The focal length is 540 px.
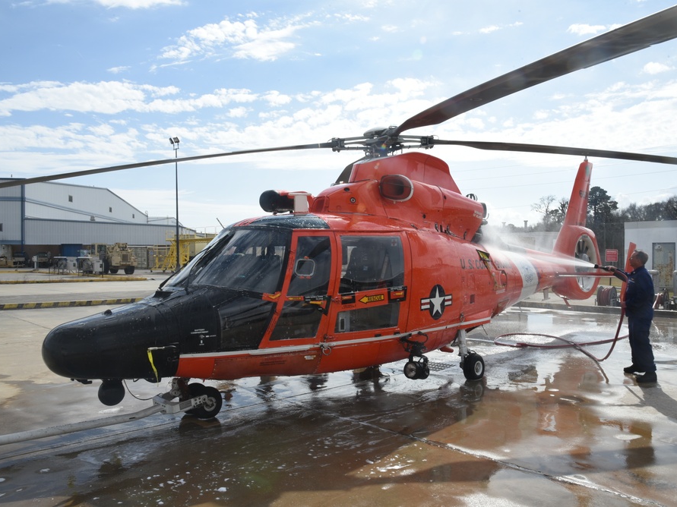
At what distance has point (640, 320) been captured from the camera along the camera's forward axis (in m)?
8.18

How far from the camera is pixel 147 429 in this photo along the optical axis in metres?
6.05

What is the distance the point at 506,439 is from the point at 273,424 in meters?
2.54

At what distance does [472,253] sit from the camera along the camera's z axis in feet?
27.3

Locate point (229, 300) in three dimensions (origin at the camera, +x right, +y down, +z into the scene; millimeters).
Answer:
(-1109, 474, 5533)

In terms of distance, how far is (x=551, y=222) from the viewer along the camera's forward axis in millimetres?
58200

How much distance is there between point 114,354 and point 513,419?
439 cm

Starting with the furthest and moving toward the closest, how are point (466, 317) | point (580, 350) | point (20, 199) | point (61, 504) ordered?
point (20, 199) > point (580, 350) > point (466, 317) > point (61, 504)

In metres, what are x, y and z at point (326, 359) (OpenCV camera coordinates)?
(-0.14, 1.20, 6.16)

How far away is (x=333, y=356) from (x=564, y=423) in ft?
8.89

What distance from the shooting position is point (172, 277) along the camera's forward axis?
6.27 meters

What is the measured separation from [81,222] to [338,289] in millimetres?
68525

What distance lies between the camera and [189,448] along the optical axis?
538 cm

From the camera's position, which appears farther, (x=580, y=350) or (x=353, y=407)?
(x=580, y=350)

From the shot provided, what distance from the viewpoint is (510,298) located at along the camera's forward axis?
9333 mm

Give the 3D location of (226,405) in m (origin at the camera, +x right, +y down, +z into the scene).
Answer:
(-1.43, 1.95, 6.98)

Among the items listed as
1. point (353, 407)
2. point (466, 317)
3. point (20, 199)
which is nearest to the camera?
point (353, 407)

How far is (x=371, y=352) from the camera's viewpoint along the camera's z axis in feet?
21.6

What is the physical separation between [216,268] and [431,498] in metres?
3.16

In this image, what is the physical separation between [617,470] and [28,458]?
537cm

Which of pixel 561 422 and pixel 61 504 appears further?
pixel 561 422

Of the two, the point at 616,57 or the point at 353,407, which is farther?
the point at 353,407

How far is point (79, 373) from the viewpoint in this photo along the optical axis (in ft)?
15.8
